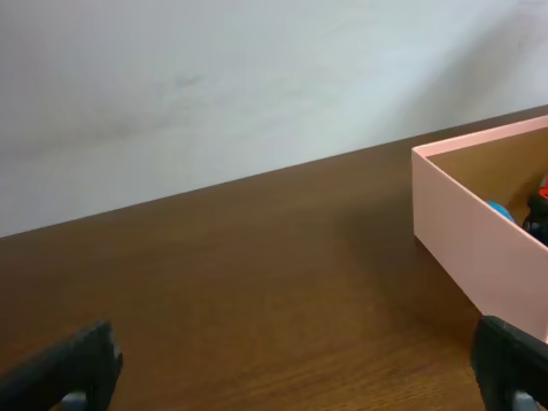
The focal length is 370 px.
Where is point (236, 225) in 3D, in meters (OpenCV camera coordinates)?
(-0.050, 0.027, 0.502)

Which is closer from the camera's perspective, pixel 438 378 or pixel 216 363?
pixel 438 378

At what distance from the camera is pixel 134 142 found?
0.59 metres

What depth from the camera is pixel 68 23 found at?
1.670 feet

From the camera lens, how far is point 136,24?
51.8 centimetres

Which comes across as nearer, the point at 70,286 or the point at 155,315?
the point at 155,315

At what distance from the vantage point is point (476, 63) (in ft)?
1.95

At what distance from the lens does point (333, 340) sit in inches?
12.00

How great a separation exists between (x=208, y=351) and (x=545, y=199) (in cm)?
31.2

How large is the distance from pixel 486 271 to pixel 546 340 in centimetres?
6.3

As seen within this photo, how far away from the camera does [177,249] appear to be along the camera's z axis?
1.581 ft

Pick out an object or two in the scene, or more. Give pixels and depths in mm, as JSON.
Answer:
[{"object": "pale wall", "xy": [218, 79], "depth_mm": 563}, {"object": "container", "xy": [481, 245], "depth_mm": 268}]

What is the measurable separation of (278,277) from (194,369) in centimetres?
12.3

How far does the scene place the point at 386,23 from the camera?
0.55 m

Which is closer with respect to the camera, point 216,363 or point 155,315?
point 216,363

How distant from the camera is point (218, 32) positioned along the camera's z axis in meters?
0.53

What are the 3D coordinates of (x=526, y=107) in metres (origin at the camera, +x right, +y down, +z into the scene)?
(0.457, -0.178, 0.641)

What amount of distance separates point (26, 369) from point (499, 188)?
16.67 inches
